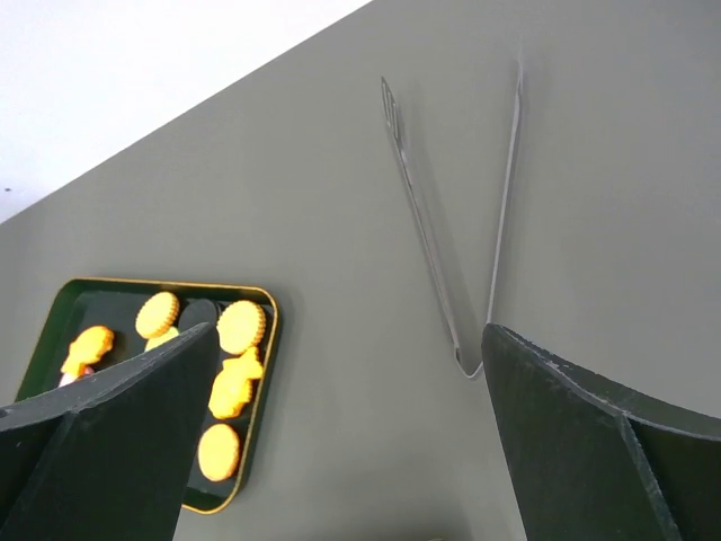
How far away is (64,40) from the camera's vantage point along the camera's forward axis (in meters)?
0.45

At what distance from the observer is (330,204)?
0.41 metres

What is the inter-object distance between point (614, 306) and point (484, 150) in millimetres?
161

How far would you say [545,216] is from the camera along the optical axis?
328mm

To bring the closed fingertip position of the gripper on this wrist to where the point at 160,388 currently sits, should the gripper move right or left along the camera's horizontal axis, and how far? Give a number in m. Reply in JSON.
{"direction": "left", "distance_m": 0.044}

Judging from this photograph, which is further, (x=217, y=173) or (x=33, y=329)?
(x=33, y=329)

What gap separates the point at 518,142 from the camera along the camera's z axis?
14.12 inches

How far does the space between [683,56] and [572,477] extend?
374 mm

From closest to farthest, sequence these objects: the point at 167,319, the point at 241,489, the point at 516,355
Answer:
the point at 516,355 < the point at 241,489 < the point at 167,319

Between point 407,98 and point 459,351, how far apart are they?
9.77 inches

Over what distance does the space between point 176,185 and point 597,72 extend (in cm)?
44.4

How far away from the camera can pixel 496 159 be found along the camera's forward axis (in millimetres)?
362

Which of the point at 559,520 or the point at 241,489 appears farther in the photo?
the point at 241,489

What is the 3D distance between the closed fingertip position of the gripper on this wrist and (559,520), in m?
0.08

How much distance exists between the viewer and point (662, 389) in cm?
26.2

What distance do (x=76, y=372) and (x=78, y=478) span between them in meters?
0.45

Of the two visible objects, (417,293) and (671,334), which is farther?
(417,293)

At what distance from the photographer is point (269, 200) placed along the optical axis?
448 millimetres

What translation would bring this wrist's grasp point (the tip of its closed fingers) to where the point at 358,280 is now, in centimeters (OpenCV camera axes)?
(0.2, -1.5, 22.5)

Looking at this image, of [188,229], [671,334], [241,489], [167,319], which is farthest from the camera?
[188,229]

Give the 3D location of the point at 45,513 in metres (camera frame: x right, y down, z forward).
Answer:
(-0.048, 0.037, 0.067)

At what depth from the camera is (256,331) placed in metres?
0.38

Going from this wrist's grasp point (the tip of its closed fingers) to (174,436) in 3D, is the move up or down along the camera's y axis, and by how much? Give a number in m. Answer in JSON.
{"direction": "down", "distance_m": 0.022}

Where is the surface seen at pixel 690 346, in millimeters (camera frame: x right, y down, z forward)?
(200, 44, 264)

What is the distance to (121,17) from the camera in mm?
447

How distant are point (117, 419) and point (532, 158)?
0.34 metres

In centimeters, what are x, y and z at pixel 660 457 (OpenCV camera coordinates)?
(4.4, 2.7, 6.4)
